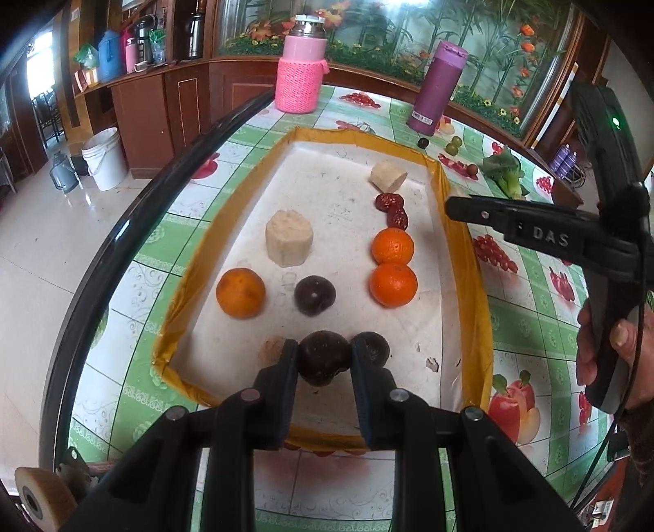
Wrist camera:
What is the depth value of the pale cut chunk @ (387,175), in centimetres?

24.3 cm

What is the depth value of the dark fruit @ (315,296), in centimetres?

16.1 cm

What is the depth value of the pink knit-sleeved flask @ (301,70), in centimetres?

28.6 cm

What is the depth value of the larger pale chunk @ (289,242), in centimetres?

16.7 cm

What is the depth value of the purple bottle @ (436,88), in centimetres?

33.5 cm

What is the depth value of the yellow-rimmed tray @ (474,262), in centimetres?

16.9 cm

